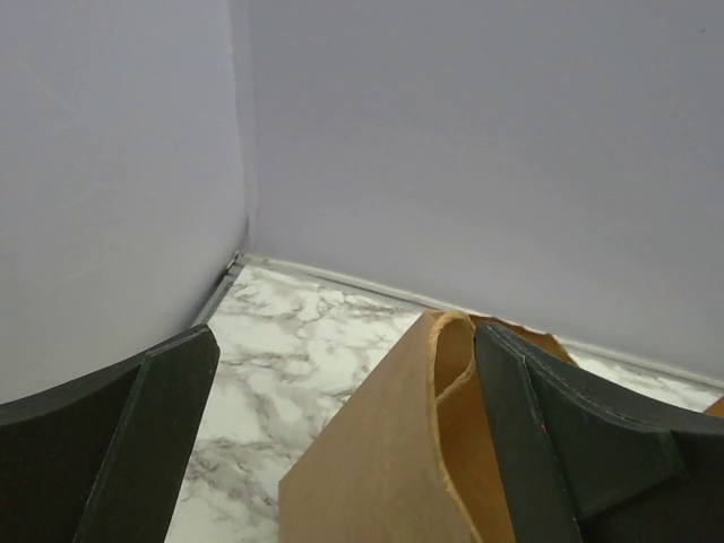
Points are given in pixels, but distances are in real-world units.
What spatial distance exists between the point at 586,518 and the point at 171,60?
52.7 centimetres

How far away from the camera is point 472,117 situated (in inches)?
23.89

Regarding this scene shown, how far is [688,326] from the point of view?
2.460 feet

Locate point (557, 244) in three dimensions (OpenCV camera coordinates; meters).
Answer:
(0.304, -0.052, 0.703)

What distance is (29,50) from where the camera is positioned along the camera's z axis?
0.982ft

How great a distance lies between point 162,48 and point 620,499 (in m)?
0.52

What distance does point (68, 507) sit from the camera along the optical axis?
75mm

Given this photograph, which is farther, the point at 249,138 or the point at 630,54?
the point at 249,138

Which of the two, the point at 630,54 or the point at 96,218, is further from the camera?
the point at 630,54

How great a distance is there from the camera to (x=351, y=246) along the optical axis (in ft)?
2.57

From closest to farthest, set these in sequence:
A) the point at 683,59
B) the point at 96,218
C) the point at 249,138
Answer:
the point at 96,218, the point at 683,59, the point at 249,138

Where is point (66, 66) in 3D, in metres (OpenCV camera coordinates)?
(-0.227, -0.160, 0.331)

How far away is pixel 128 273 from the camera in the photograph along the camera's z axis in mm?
481

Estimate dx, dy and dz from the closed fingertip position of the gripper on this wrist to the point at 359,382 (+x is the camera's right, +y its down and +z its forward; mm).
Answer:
(-3, 134, 494)

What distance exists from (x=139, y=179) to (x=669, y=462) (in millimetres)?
503

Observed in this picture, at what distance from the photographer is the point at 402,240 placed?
75.3 cm

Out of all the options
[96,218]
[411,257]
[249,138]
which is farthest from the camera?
[411,257]

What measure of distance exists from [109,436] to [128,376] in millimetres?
14

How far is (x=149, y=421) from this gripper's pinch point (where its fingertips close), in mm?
66

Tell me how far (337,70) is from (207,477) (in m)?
0.54

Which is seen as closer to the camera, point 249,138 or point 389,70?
point 389,70

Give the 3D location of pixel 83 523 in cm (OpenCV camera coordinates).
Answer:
(-5.1, 4.4, 7.9)

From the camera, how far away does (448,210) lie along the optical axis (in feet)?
2.31

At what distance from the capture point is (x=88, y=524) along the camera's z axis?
0.08 meters

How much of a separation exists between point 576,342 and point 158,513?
2.686 feet

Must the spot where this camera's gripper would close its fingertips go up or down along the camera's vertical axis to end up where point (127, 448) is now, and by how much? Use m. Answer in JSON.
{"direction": "down", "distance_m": 0.017}

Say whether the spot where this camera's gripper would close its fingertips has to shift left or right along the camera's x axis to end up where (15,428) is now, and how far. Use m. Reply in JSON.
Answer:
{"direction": "left", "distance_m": 0.044}
